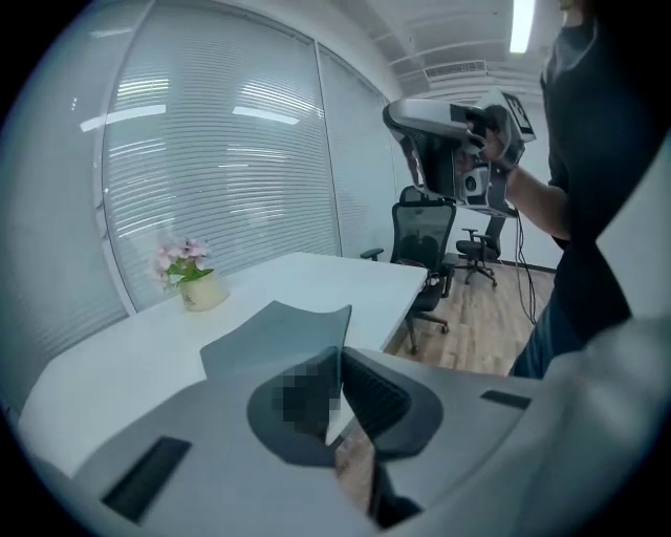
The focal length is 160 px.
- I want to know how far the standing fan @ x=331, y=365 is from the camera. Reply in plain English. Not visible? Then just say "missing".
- missing
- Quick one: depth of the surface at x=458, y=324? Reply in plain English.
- I'd estimate 109.0cm.
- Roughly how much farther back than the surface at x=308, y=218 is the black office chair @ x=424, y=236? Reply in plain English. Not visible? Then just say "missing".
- About 27.5cm.
